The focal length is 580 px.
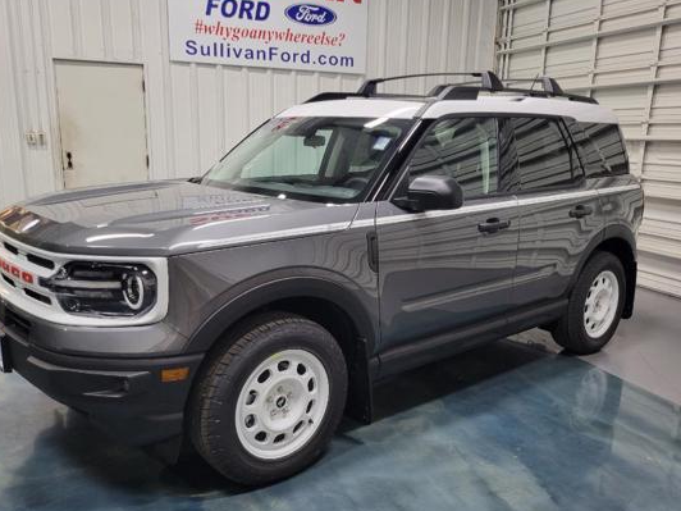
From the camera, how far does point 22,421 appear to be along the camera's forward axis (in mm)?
3009

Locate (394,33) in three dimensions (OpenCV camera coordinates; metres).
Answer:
(0.78, -3.16, 8.41)

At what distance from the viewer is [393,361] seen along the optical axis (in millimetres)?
2859

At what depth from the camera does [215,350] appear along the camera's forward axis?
89.3 inches

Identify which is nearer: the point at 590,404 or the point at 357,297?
the point at 357,297

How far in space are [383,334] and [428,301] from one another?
32 centimetres

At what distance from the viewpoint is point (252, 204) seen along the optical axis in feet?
8.63

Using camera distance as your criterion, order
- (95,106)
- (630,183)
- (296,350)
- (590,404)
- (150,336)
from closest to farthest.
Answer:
(150,336) < (296,350) < (590,404) < (630,183) < (95,106)

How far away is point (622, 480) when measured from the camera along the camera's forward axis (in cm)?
266

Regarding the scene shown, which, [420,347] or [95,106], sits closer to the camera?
[420,347]

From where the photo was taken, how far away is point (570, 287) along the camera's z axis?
3911mm

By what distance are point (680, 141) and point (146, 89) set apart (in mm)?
6092

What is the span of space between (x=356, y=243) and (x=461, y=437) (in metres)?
1.22

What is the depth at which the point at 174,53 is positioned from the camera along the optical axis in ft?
23.4

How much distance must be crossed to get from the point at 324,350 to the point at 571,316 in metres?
2.19

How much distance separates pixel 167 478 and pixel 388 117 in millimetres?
2050

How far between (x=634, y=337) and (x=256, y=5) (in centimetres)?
584

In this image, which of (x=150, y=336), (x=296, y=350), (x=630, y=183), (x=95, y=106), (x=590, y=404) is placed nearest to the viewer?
(x=150, y=336)

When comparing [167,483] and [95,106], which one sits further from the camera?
[95,106]

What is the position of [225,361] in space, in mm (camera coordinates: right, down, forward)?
(-447, 415, 2251)

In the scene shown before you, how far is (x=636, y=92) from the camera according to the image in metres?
6.79

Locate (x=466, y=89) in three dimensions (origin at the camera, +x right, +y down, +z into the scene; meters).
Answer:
(0.69, -0.91, 3.20)

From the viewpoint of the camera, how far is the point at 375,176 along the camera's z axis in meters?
2.77
